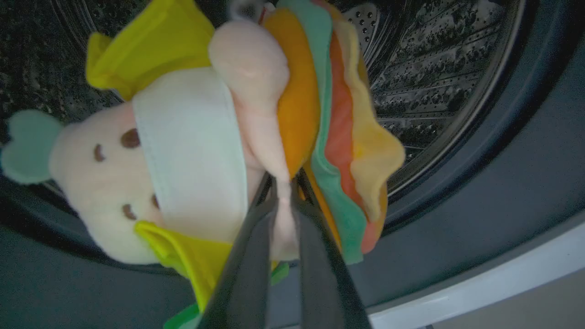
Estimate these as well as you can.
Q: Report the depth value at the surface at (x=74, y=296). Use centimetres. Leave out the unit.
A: 13.0
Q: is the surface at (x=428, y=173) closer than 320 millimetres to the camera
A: Yes.
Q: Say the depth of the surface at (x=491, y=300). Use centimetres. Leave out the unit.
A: 19.9
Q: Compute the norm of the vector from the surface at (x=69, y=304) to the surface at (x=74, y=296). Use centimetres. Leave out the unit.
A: 0.5
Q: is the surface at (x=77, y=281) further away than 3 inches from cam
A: Yes.
